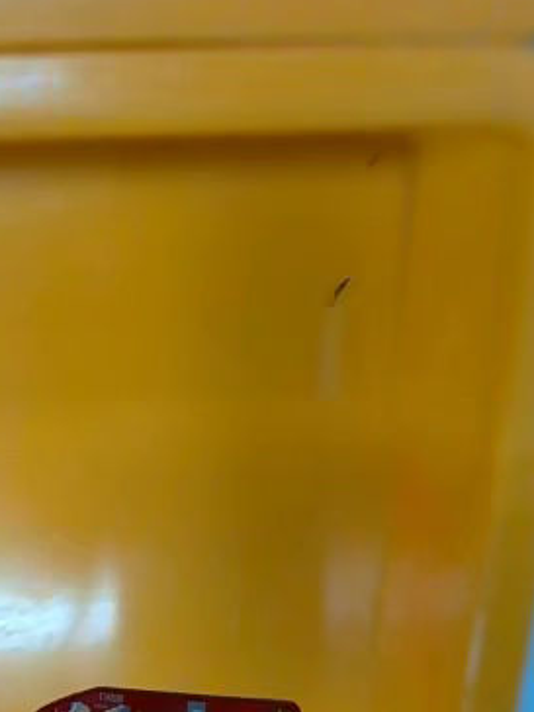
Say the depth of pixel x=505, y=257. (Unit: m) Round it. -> 0.17 m
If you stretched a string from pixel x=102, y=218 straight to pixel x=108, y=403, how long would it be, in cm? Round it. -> 5 cm
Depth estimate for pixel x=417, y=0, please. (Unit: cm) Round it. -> 14 cm
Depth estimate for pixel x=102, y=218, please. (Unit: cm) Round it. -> 21 cm
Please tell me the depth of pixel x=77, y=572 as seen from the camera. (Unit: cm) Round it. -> 24 cm
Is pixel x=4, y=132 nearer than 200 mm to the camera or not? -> Yes
